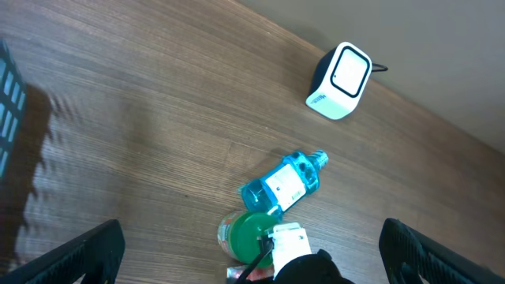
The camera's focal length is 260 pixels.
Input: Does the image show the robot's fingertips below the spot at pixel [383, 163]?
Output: Yes.
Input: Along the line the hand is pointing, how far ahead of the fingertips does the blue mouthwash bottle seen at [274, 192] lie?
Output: Close to 10.1 in.
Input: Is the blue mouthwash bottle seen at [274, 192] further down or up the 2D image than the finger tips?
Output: The blue mouthwash bottle seen at [274, 192] is further up in the 2D image.
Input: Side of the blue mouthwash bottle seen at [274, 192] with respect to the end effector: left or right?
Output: Pretty sure it's right.
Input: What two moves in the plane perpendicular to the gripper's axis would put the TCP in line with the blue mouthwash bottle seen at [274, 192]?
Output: It's 1.3 in to the right and 6.9 in down.
